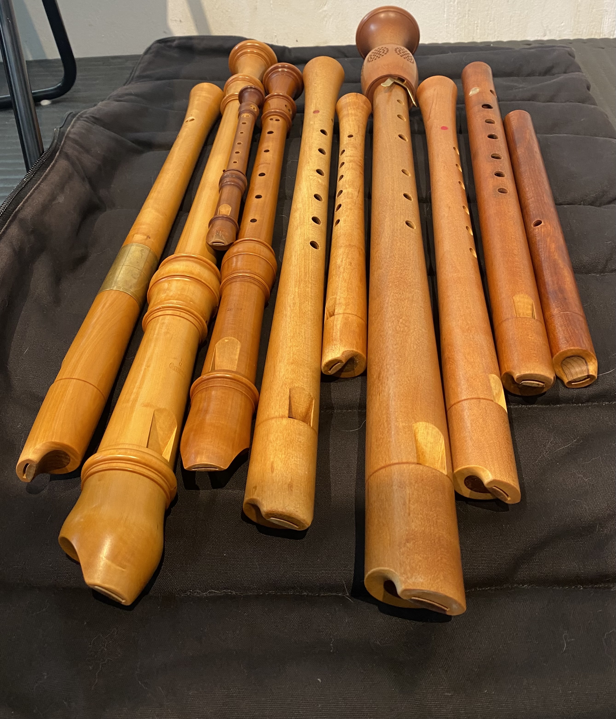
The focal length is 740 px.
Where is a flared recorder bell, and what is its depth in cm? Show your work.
Location: (388, 49)
Edges: (371, 101), (387, 5)
Apparent size = sqrt((387 - 371)**2 + (101 - 5)**2) = 97 px
Actual size ~ 10.2 cm
Distance = focal length * actual size / apparent size = 740 * 10.2 / 97 = 77.8 cm
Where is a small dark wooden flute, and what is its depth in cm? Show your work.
Location: (550, 257)
Edges: (515, 110), (580, 386)
Apparent size = sqrt((580 - 515)**2 + (386 - 110)**2) = 284 px
Actual size ~ 21.6 cm
Distance = focal length * actual size / apparent size = 740 * 21.6 / 284 = 56.3 cm
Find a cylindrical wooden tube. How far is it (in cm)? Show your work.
Location: (403, 361)
Edges: (386, 8), (416, 603)
Apparent size = sqrt((416 - 386)**2 + (603 - 8)**2) = 596 px
Actual size ~ 38.4 cm
Distance = focal length * actual size / apparent size = 740 * 38.4 / 596 = 47.7 cm
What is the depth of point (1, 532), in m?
0.48
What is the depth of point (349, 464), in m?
0.51
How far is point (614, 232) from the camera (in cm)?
64.1
